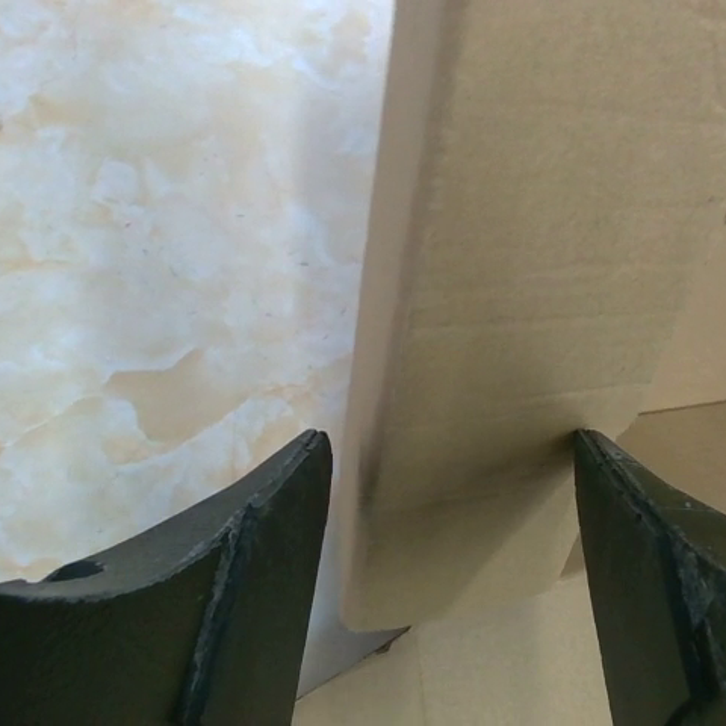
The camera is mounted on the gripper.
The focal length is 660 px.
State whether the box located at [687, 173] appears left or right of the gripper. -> right
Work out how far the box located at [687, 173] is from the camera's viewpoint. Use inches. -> 5
